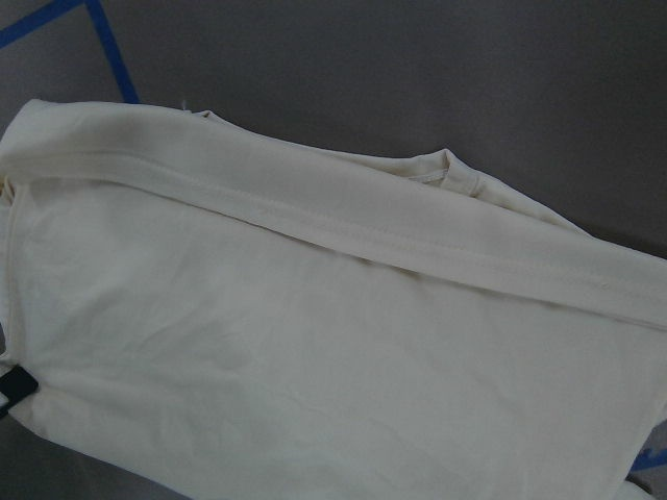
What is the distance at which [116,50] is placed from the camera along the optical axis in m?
0.31

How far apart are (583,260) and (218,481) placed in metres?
0.27

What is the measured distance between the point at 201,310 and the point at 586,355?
23.7 cm

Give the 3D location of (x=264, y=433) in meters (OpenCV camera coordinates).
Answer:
(-0.046, 0.121, 0.313)

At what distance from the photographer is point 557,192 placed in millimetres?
276

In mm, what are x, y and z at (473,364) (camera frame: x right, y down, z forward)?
(85, 71, 295)

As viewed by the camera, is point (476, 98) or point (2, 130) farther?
point (2, 130)

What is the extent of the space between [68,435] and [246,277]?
0.580ft

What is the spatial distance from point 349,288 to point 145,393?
15.8cm

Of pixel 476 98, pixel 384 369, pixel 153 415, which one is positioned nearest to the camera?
pixel 476 98

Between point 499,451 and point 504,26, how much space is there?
0.25 m

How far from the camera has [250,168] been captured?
0.29 metres

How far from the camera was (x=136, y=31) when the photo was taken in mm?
302

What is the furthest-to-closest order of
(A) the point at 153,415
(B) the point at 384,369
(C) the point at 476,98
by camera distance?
(A) the point at 153,415 → (B) the point at 384,369 → (C) the point at 476,98

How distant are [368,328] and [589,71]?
7.59 inches

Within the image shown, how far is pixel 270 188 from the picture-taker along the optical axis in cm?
29.4

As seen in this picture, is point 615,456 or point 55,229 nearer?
point 615,456

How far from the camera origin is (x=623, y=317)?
0.28 meters

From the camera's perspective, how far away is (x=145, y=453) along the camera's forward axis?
329 millimetres

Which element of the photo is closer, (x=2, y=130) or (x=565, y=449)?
(x=565, y=449)

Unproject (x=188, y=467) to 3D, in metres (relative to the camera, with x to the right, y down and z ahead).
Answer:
(-0.099, 0.148, 0.326)

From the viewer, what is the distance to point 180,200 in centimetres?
30.8

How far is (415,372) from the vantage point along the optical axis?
29.9 centimetres
